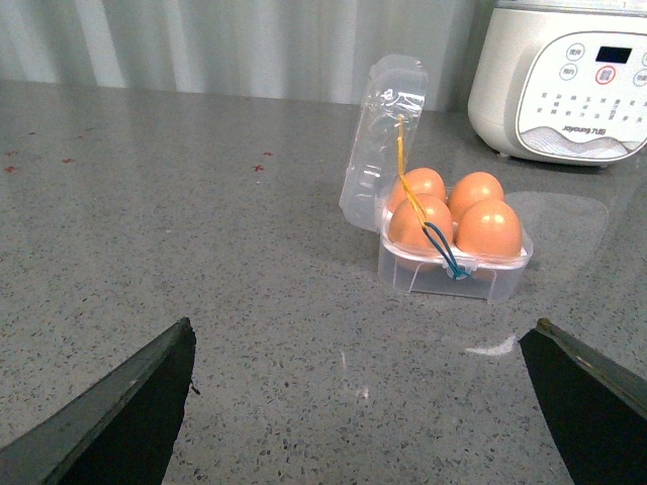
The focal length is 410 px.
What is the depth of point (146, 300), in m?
0.250
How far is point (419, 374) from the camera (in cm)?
21.1
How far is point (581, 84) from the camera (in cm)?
41.8
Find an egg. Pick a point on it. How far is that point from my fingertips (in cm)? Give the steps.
Where the fingertips would meet: pixel (358, 333), depth ≈ 10.2 cm
Egg: pixel (488, 231), depth ≈ 24.7 cm
Ahead = object depth - fingertip depth = 24.7 - 10.2 = 14.5 cm
Right of the fingertips ≈ 9.3 cm
Down from the fingertips ≈ -3.2 cm
Total distance = √(ahead² + right² + down²) = √(14.5² + 9.3² + (-3.2)²) = 17.5 cm
